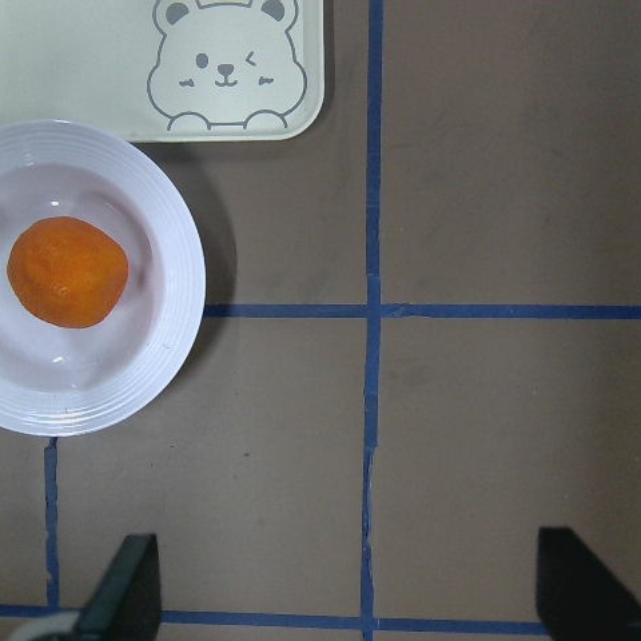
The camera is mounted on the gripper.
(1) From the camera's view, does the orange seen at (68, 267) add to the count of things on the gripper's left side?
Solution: yes
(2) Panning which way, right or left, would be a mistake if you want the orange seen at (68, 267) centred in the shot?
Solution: right
